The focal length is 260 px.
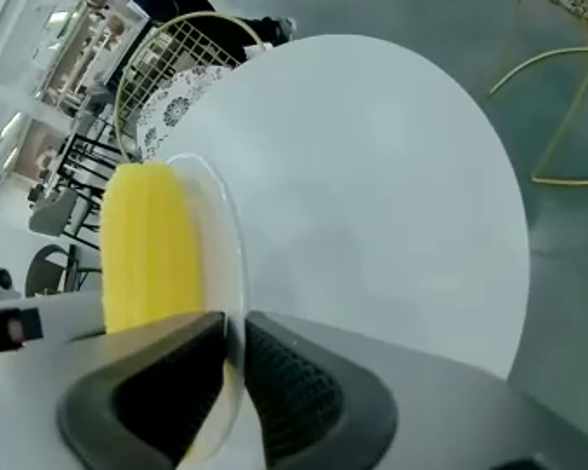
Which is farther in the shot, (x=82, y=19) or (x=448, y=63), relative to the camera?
(x=82, y=19)

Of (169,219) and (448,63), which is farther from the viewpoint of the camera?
(448,63)

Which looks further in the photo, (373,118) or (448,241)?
(373,118)

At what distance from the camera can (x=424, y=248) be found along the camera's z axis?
0.141m

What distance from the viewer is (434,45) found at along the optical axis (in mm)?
846

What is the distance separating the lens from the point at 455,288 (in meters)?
0.127

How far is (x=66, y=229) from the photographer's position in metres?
1.729

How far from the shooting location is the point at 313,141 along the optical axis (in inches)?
8.31

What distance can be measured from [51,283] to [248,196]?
87.38 inches

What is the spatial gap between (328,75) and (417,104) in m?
0.094

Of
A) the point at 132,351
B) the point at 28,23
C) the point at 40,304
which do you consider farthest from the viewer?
the point at 28,23

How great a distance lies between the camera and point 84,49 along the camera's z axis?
106.09 inches

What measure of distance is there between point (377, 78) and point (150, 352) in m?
0.221

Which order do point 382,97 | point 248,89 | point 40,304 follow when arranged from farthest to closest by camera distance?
1. point 248,89
2. point 382,97
3. point 40,304

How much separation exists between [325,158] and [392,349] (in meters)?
0.150

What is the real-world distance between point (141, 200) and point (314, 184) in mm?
127

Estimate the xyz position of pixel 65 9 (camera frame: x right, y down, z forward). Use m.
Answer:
(-3.410, -3.422, 2.135)

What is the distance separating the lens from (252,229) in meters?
0.226

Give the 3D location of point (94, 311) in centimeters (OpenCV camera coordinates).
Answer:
(-12.2, 5.3, 13.5)

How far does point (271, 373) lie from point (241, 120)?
0.264m

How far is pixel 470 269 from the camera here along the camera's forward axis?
124mm

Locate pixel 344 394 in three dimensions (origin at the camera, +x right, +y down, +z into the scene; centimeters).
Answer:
(1.4, 4.0, 6.4)

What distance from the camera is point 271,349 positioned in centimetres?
9.2
